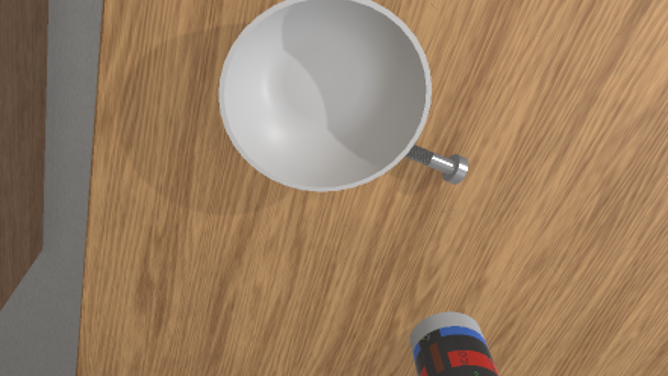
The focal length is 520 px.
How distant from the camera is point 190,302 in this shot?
1.330ft

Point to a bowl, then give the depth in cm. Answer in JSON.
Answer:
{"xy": [324, 91], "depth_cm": 31.7}

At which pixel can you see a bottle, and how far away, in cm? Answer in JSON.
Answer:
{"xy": [453, 370], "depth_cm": 38.0}

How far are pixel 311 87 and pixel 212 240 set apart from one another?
0.139m

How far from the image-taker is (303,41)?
0.300 m

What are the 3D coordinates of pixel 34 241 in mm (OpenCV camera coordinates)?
(-660, 119, 1103)

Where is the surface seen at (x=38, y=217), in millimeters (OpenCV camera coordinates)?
(-647, 65, 1096)

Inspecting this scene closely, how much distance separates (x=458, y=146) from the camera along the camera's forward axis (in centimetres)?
34.8

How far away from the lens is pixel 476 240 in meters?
0.390

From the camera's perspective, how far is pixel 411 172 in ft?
1.168

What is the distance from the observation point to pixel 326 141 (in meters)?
0.330

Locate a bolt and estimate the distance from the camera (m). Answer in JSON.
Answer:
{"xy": [441, 162], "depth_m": 0.338}

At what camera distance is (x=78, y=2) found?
0.893 m

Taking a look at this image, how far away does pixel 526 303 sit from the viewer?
0.426m
